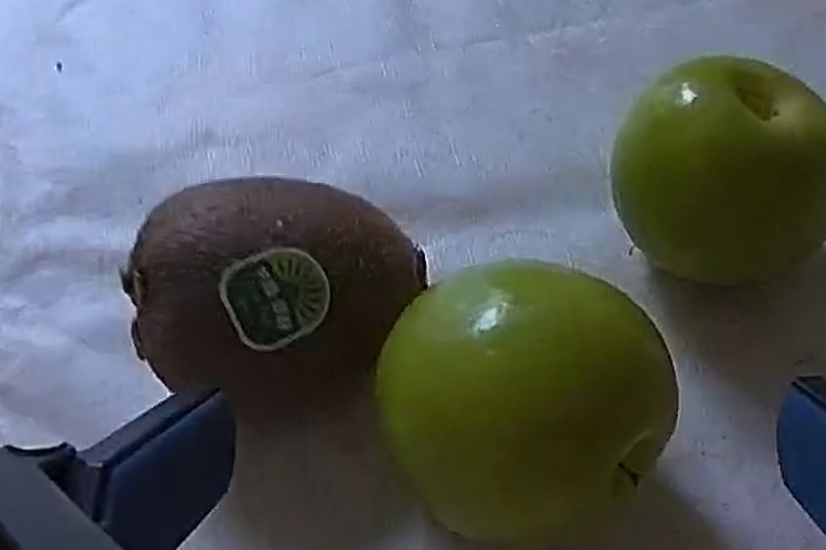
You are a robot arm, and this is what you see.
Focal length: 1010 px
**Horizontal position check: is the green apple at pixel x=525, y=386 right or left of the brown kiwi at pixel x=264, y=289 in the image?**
right

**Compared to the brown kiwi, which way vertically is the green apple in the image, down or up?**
down

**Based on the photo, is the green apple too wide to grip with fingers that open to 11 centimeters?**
no

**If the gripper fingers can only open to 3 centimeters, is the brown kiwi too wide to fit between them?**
yes

